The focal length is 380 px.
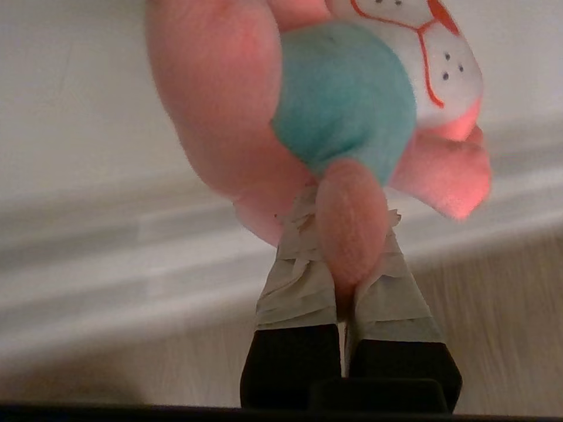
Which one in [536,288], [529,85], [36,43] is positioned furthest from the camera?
[536,288]

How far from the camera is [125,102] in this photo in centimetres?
28.7

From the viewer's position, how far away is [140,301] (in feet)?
1.01

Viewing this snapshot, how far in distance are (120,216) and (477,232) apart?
332mm

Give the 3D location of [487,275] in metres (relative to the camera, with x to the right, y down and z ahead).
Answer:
(0.264, 0.083, 0.475)

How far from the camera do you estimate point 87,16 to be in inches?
10.91

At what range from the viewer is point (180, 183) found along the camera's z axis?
0.30 meters

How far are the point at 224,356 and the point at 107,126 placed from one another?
25.1cm

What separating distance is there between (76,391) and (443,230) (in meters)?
0.38

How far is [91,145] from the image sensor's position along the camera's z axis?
0.28m

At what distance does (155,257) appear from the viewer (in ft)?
1.01

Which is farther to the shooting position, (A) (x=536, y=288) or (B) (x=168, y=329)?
(A) (x=536, y=288)

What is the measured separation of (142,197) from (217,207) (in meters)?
0.06

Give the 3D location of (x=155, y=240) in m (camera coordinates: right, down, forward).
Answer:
(-0.100, 0.024, 0.305)

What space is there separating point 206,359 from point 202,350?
11 mm

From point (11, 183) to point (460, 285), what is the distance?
47.1 centimetres

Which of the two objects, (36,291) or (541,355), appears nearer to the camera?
(36,291)

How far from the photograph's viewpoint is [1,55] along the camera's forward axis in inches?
10.49

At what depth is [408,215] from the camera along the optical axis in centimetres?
35.4

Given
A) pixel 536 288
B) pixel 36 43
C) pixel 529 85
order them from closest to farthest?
pixel 36 43, pixel 529 85, pixel 536 288

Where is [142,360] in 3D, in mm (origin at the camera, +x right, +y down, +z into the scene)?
(-137, 148, 377)

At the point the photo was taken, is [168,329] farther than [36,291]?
Yes

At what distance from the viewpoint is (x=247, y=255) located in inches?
12.74
